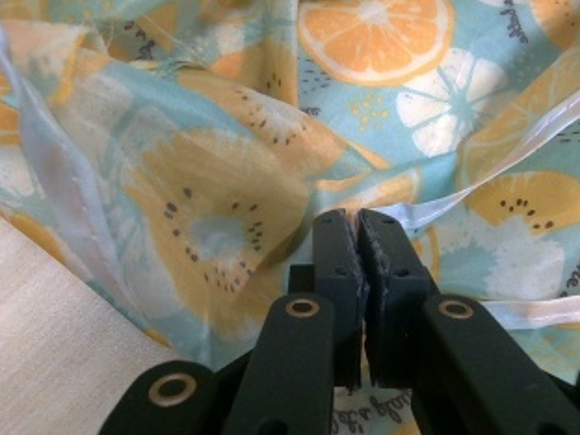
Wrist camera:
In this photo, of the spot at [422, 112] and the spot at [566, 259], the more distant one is the spot at [422, 112].
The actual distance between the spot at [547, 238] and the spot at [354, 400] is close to 5.5 centimeters.
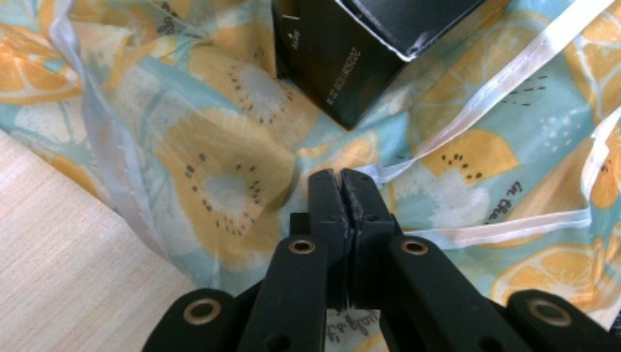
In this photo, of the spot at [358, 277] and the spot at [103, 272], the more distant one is the spot at [103, 272].
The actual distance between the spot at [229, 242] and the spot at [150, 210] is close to 2.3 centimeters.
